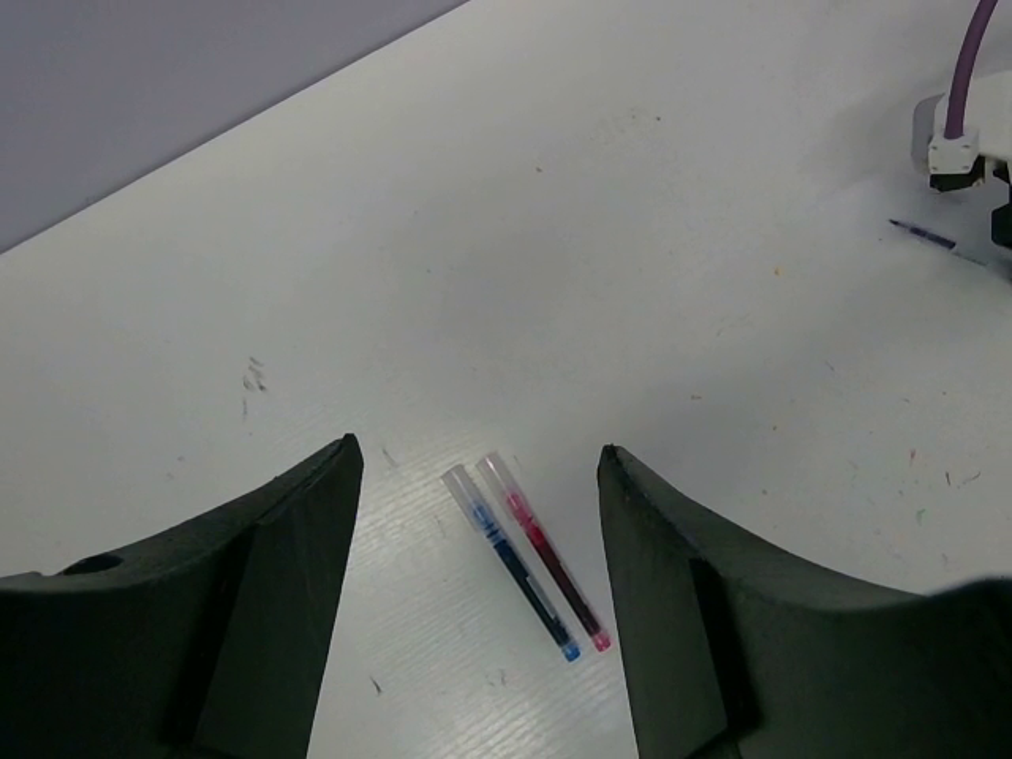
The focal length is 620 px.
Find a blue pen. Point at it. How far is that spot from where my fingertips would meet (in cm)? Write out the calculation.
Where the fingertips would meet: at (479, 457), depth ≈ 14.9 cm
Blue pen: at (459, 481), depth ≈ 40.6 cm
Ahead = object depth - fingertip depth = 40.6 - 14.9 = 25.7 cm
Right of the fingertips ≈ -2.3 cm
Down from the fingertips ≈ 4.6 cm
Total distance = √(ahead² + right² + down²) = √(25.7² + (-2.3)² + 4.6²) = 26.2 cm
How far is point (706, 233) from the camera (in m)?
0.436
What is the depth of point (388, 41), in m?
0.463
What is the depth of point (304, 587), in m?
0.108
